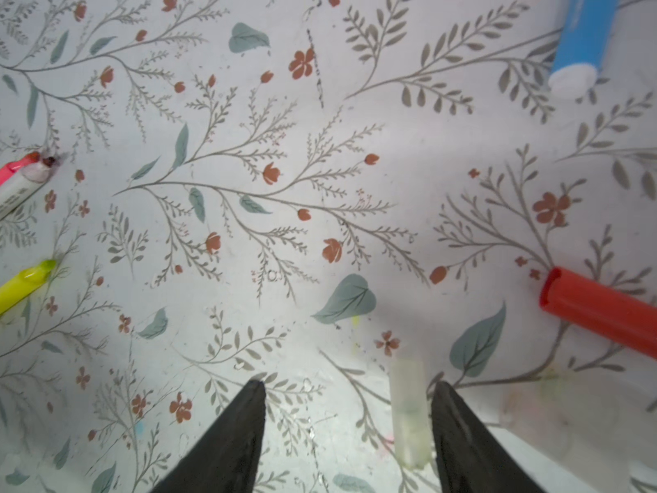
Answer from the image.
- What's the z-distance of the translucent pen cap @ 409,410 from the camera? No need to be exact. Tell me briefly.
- It's about 12cm away.
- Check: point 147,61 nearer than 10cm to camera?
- nope
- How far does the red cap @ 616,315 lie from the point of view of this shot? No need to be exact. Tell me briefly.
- Maybe 8cm.
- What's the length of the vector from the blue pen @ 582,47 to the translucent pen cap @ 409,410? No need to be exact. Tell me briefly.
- roughly 15cm
